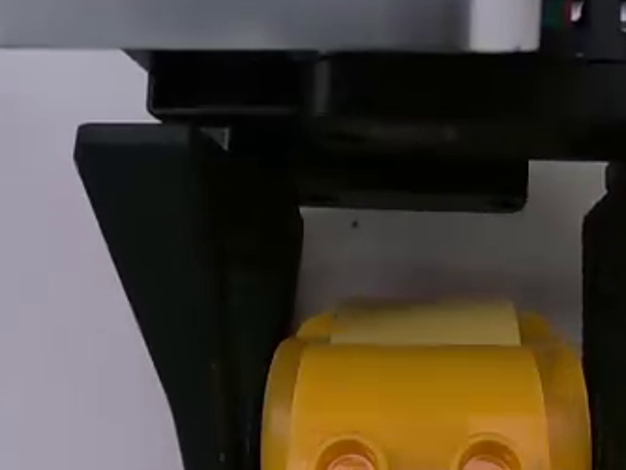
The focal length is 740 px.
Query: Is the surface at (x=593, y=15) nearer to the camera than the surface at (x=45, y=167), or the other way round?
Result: surface at (x=593, y=15)
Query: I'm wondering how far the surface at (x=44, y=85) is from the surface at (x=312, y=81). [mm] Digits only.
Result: 149
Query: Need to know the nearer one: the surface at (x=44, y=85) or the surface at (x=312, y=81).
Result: surface at (x=312, y=81)
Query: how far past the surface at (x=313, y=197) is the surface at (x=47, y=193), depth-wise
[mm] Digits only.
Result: 54
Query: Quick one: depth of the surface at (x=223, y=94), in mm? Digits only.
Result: 110
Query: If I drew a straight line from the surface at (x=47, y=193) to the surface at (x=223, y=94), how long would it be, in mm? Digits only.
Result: 109
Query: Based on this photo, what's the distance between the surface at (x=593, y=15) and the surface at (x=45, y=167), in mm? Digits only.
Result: 156
